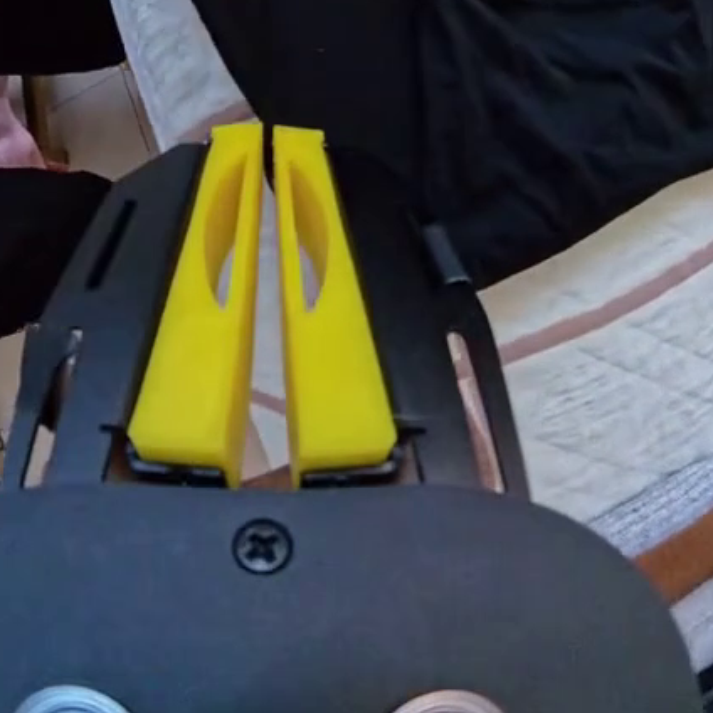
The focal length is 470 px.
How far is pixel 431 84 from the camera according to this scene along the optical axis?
24.7 centimetres

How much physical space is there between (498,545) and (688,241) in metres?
0.325

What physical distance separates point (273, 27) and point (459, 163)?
0.484 ft

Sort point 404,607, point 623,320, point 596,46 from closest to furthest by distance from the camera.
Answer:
point 404,607
point 596,46
point 623,320

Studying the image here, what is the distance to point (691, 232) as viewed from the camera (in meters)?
0.283

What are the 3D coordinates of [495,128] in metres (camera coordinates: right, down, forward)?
(0.088, -0.129, 0.254)

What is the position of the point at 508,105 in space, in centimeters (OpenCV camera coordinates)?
(9.6, -14.1, 24.6)

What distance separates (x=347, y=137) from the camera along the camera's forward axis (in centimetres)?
26.4

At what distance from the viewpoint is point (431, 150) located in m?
0.263

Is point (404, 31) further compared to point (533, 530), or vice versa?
point (404, 31)

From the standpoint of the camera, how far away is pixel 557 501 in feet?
1.180

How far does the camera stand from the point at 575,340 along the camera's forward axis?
310mm

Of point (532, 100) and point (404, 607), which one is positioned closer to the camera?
point (404, 607)

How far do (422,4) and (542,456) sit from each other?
0.319 meters

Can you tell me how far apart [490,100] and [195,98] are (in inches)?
7.81

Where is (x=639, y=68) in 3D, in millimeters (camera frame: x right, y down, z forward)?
(195, -166, 240)

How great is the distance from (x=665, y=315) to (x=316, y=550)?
33.6 centimetres

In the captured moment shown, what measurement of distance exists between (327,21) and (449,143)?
0.109 meters

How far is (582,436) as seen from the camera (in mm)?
338

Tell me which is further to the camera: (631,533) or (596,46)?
(631,533)

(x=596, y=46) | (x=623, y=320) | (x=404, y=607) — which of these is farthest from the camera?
(x=623, y=320)

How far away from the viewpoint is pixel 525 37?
232mm

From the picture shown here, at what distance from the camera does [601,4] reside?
0.224 meters
